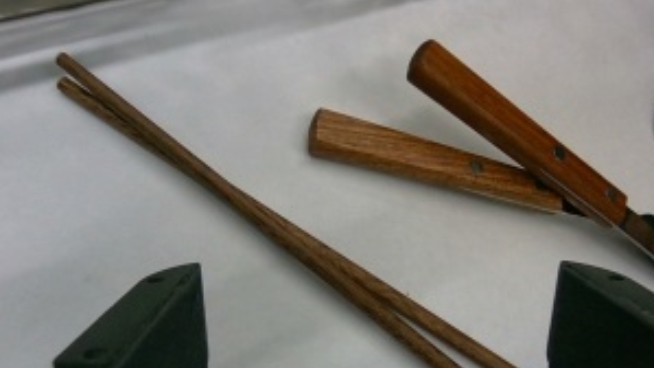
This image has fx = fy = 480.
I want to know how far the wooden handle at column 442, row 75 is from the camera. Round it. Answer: 0.16 m
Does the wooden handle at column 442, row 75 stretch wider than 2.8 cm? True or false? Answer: false
